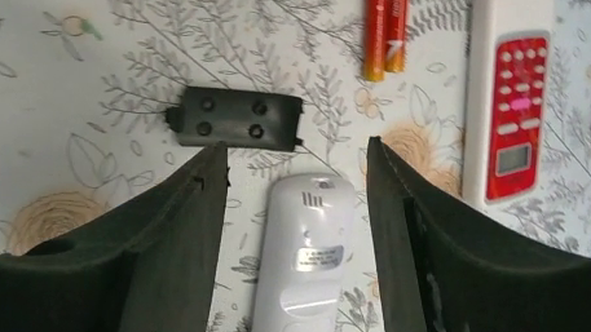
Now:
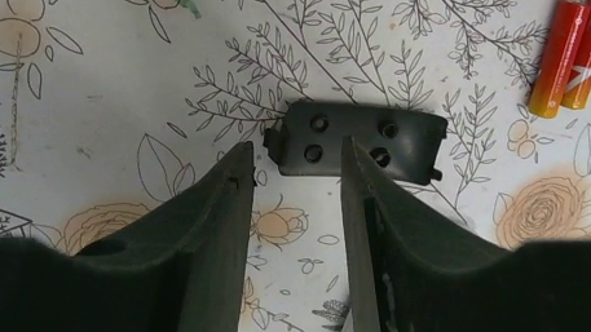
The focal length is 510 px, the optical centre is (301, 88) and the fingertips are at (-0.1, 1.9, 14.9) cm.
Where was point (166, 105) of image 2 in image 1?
[85, 109]
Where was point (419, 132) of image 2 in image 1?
[283, 109]
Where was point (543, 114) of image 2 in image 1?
[374, 79]
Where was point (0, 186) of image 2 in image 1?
out of view
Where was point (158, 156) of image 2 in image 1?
[84, 151]
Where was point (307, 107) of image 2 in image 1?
[196, 91]
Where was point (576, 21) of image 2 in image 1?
[378, 8]
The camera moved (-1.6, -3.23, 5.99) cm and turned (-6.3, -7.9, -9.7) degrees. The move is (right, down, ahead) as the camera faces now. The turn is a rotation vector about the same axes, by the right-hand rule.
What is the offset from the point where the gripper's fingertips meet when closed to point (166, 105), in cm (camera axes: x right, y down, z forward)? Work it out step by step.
In image 1: (85, 109)
Lens distortion: small
With the camera's turn undone = (85, 109) rotated by (6.3, 7.9, 9.7) degrees = (167, 24)
Disparity in y = 24 − 105 = -81 px
Pixels from centre = 24 − 88 = -64 px
Depth = (focal length × move down − pixels from centre × move ahead) / disparity = (510 × (-3.23) − (-64) × 5.99) / (-81) = (-1647.3 − (-383.36)) / (-81) = -1263.94 / (-81) = 15.6 cm
Right of the camera = (x − centre x) × depth / focal length = (166 − 301) × 15.6 / 510 = -4.1 cm
Down from the camera = (y − centre y) × depth / focal length = (105 − 88) × 15.6 / 510 = 0.5 cm
Offset = (right, down, depth) − fingertips = (-4.1, 0.5, 15.6) − (-0.1, 1.9, 14.9) = (-4.0, -1.4, 0.7) cm
Between the fingers? no
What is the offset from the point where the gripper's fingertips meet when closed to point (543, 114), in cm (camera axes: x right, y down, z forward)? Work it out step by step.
In image 1: (374, 79)
Lens distortion: small
With the camera's turn undone = (374, 79) rotated by (6.3, 7.9, 9.7) degrees = (454, 41)
Disparity in x = 454 − 543 = -89 px
Pixels from centre = 454 − 301 = 153 px
Depth = (focal length × move right − pixels from centre × move ahead) / disparity = (510 × (-1.6) − 153 × 5.99) / (-89) = (-816 − 916.47) / (-89) = -1732.47 / (-89) = 19.5 cm
Right of the camera = (x − centre x) × depth / focal length = (543 − 301) × 19.5 / 510 = 9.3 cm
Down from the camera = (y − centre y) × depth / focal length = (114 − 88) × 19.5 / 510 = 1.0 cm
Offset = (right, down, depth) − fingertips = (9.3, 1.0, 19.5) − (-0.1, 1.9, 14.9) = (9.4, -0.9, 4.6) cm
Between the fingers? no
